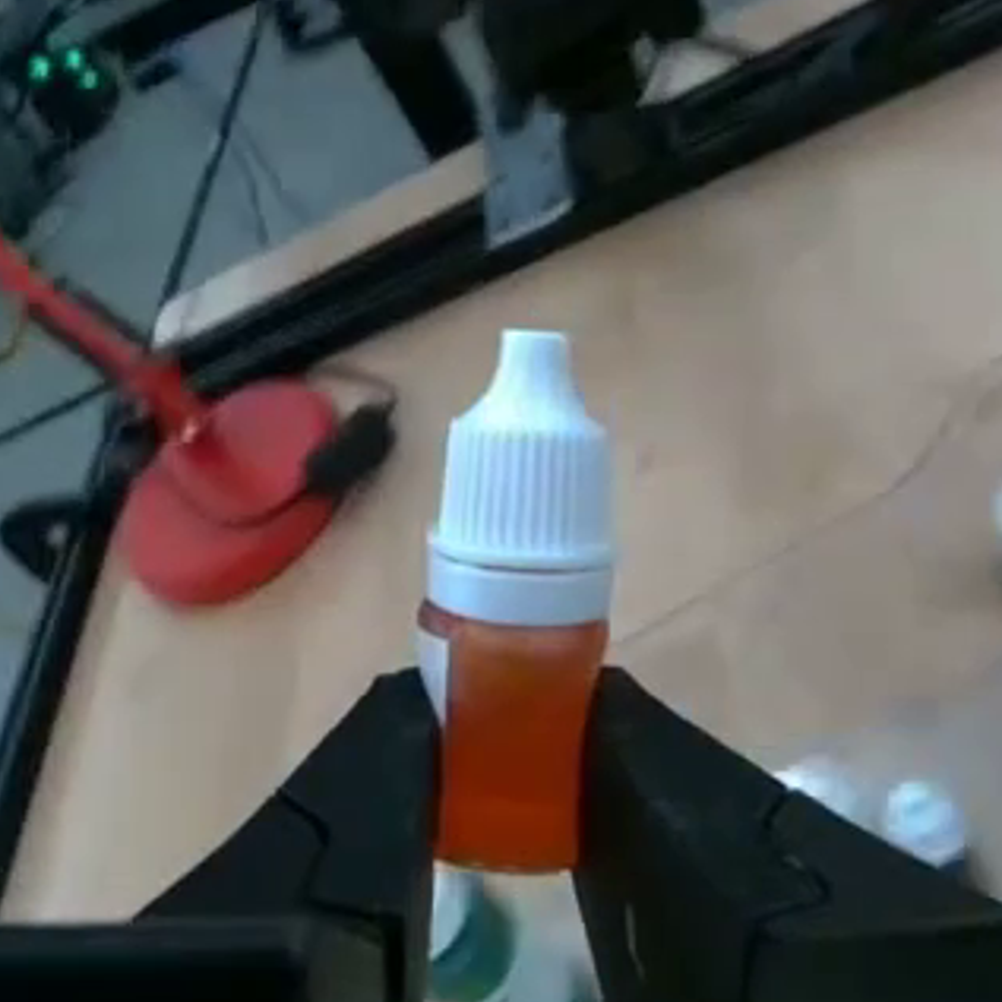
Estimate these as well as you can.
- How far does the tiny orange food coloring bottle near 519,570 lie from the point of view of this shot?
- 3.6in
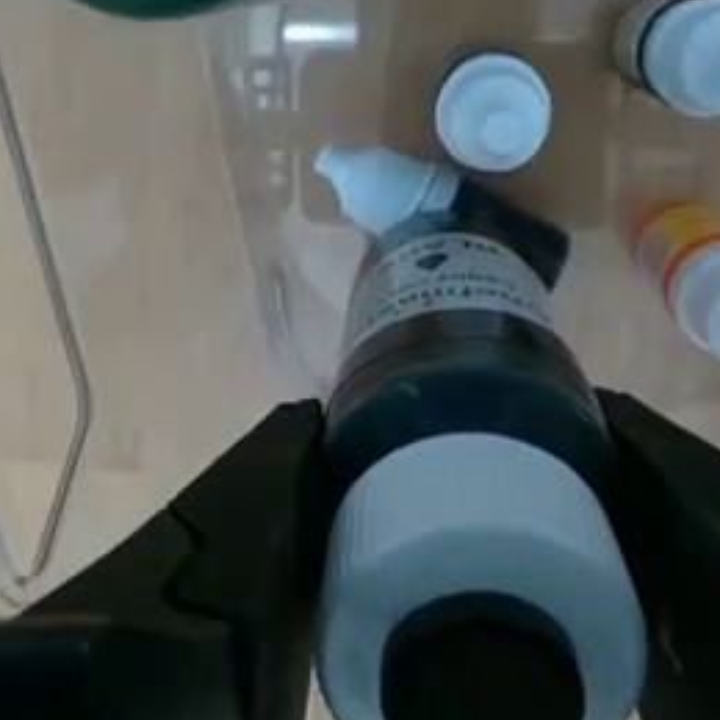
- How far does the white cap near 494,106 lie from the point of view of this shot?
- 5.2in
